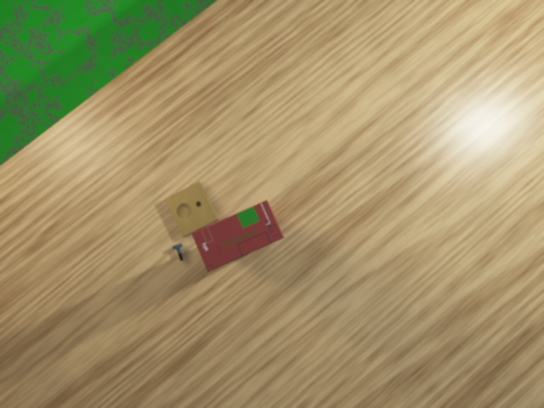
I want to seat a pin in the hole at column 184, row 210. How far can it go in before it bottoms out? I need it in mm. 4
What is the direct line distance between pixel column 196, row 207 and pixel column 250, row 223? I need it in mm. 218
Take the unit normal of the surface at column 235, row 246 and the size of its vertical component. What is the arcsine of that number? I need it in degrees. 90
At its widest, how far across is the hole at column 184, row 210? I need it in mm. 22
